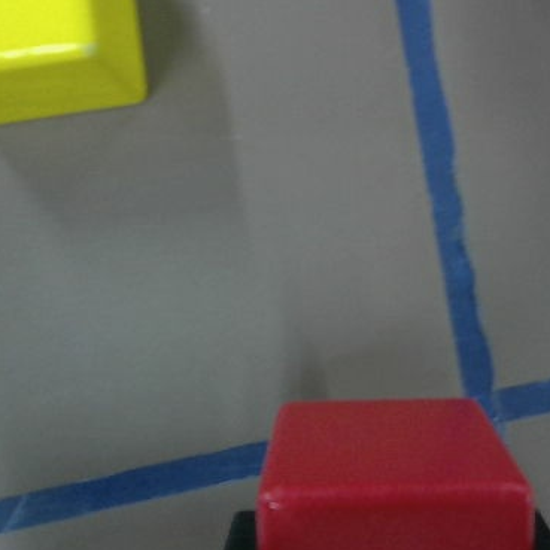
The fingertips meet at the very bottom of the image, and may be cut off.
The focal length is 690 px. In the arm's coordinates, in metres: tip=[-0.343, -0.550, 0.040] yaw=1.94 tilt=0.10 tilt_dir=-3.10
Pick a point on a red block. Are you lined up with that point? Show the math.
Red block: at (397, 516)
Spot straight below the gripper: (384, 547)
Offset right in the picture ≈ -0.001 m
Offset up in the picture ≈ 0.017 m
Picture right, in the arm's axes = (cos(yaw), sin(yaw)) = (cos(1.94), sin(1.94)) = (-0.361, 0.933)
Picture up, in the arm's axes = (-sin(yaw), cos(yaw)) = (-0.933, -0.361)
Move = offset right · picture right + offset up · picture up = -0.001 · (-0.361, 0.933) + 0.017 · (-0.933, -0.361) = (-0.016, -0.007) m
Target = tip + move = (-0.343, -0.550) + (-0.016, -0.007) = (-0.359, -0.557) m
Distance to move = √((-0.016)² + (-0.007)²) = 0.017 m
Lined up (within 0.02 m)? 0.017 < 0.02, so yes
